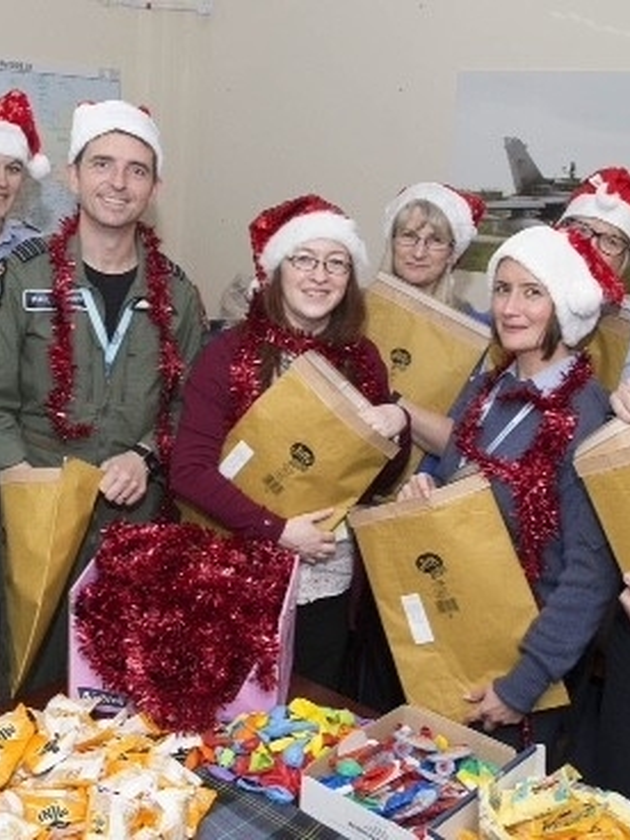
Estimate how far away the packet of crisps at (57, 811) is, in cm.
135.9
